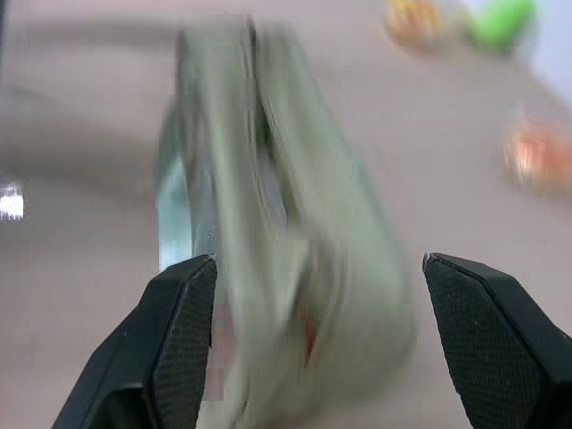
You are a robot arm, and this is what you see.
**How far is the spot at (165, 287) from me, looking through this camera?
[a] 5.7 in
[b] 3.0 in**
[b] 3.0 in

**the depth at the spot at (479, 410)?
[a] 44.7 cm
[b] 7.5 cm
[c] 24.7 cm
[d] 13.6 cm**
[b] 7.5 cm

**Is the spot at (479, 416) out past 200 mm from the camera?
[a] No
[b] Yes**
[a] No

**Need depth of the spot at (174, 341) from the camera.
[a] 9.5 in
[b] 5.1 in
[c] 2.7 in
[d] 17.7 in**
[c] 2.7 in

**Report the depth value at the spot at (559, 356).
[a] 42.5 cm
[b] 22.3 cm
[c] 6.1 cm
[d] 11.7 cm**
[c] 6.1 cm

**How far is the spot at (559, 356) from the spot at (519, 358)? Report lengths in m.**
0.006 m

